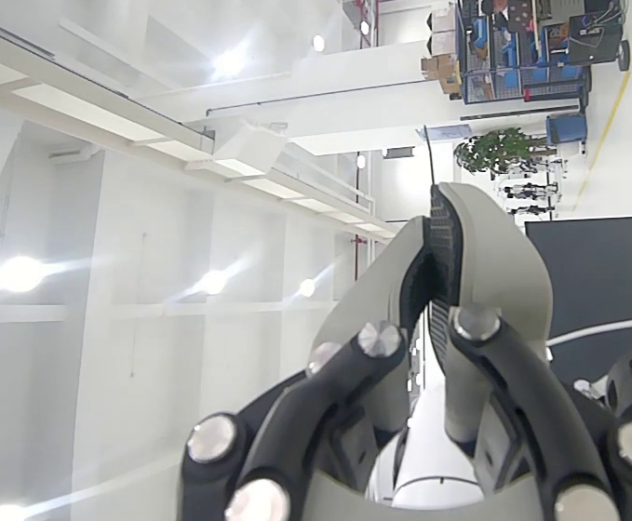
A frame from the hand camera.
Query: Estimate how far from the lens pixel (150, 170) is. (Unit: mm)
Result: 3824 mm.
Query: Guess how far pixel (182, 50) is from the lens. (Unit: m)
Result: 4.023 m.
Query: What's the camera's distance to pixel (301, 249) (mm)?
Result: 5449 mm.
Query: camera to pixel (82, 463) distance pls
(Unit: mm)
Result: 3480 mm.
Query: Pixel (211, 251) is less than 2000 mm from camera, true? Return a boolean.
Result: False
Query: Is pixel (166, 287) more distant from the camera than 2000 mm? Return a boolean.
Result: True
